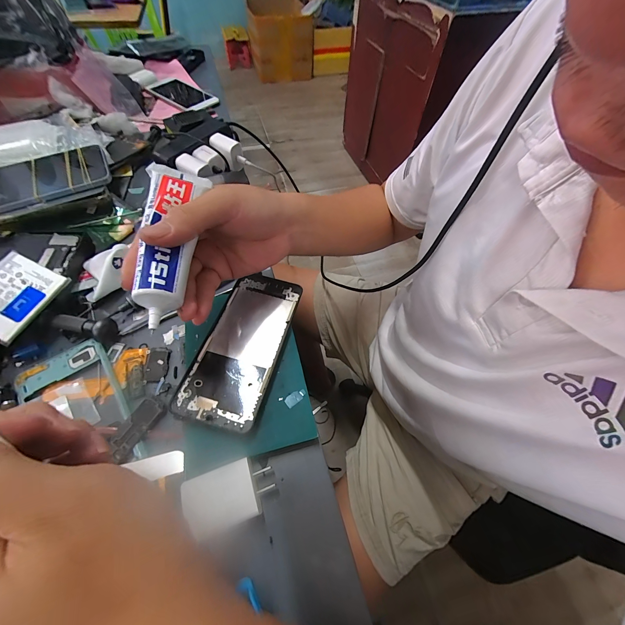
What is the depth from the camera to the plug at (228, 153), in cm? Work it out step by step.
Edge pixels: (215, 133), (243, 167)
Real span parallel to the image plane ≈ 7.0 cm
Span in the image = sqrt((243 - 215)^2 + (167 - 133)^2) = 44 px
Focal length ≈ 270 px
Depth = focal length * real span / span in the image = 270 * 7.0 / 44 = 43.0 cm
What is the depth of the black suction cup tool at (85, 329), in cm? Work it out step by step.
Edge pixels: (51, 326), (119, 331)
Real span parallel to the image plane ≈ 7.0 cm
Span in the image = sqrt((119 - 51)^2 + (331 - 326)^2) = 68 px
Depth = focal length * real span / span in the image = 270 * 7.0 / 68 = 27.8 cm
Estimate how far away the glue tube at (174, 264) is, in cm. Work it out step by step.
Edge pixels: (188, 174), (150, 329)
Real span parallel to the image plane ≈ 11.4 cm
Span in the image = sqrt((188 - 150)^2 + (329 - 174)^2) = 160 px
Depth = focal length * real span / span in the image = 270 * 11.4 / 160 = 19.2 cm
